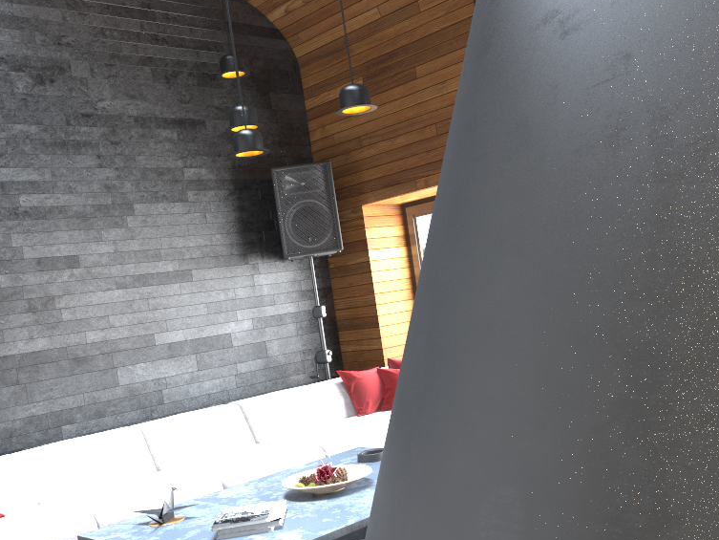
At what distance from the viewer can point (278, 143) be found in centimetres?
693

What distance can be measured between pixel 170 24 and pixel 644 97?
6287mm

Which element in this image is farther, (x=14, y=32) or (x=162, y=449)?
(x=14, y=32)

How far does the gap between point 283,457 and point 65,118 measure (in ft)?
9.14

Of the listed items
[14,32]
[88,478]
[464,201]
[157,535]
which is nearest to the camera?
[464,201]

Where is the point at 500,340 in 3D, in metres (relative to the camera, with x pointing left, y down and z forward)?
(-0.10, 0.05, 0.59)

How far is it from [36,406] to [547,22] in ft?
17.4

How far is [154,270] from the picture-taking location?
6027 mm

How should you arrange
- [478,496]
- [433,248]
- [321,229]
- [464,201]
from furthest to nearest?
[321,229], [433,248], [464,201], [478,496]

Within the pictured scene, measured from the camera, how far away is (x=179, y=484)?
4223 mm

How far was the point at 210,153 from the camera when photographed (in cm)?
648

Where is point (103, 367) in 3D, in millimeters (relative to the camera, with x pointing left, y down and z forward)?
(1709, 652, 5678)

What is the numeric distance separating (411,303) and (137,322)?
2.27m

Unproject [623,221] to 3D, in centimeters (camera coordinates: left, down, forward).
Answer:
(-16, -3, 52)

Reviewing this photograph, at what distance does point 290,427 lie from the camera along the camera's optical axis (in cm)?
541

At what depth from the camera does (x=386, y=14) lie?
21.0 ft

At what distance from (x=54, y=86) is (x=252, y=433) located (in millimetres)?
2642

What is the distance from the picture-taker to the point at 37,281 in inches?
215

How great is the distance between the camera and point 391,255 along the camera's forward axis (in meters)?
6.95

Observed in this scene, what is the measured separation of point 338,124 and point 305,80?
1.82 ft

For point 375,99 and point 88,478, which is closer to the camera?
point 88,478

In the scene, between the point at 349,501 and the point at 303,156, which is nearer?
the point at 349,501

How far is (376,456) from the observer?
409cm
